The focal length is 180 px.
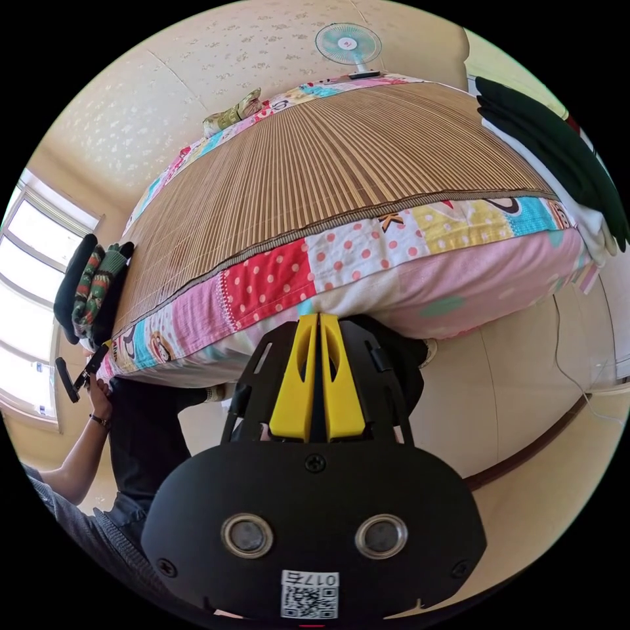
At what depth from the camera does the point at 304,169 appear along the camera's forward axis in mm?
264

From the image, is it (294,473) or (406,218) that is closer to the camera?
(294,473)

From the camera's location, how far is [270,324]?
0.228 meters

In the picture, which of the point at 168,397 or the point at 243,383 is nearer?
the point at 243,383

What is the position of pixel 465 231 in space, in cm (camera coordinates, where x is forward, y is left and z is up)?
(14.9, -16.5, 9.9)

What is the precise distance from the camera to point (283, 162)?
0.295 m

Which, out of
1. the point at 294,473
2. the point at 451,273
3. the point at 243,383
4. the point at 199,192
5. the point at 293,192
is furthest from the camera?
the point at 199,192

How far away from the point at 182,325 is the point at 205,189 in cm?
43.8

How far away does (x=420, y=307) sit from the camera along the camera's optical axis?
0.707 ft

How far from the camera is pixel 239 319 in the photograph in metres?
0.235

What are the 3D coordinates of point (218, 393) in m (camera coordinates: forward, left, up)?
(0.991, 0.596, -0.435)

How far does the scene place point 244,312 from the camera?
0.230 metres

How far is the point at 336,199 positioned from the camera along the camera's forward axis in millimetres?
211

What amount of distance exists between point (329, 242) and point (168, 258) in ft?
1.329

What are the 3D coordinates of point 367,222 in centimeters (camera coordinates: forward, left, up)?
(18.9, -5.9, 11.4)

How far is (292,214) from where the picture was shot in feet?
0.743

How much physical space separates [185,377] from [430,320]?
2.058ft

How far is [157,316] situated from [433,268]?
0.456 meters

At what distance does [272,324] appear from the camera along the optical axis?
0.747ft

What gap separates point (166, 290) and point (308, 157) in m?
0.387

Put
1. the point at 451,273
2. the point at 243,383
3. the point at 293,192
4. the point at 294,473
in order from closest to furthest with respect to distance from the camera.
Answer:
the point at 294,473 → the point at 243,383 → the point at 451,273 → the point at 293,192

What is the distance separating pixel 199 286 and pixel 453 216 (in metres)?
0.354

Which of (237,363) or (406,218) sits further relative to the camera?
(237,363)
